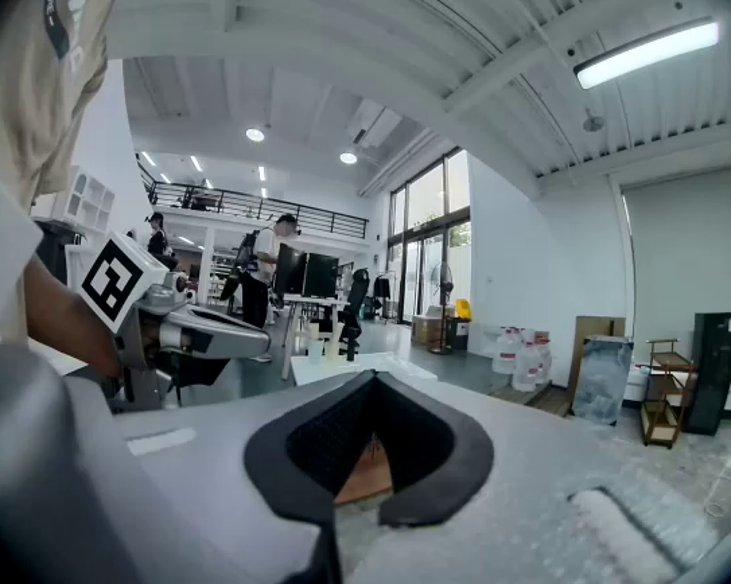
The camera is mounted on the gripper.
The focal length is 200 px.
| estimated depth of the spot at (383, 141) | 4.92 m. |
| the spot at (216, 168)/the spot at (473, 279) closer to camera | The spot at (473, 279). |
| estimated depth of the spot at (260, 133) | 4.06 m. |
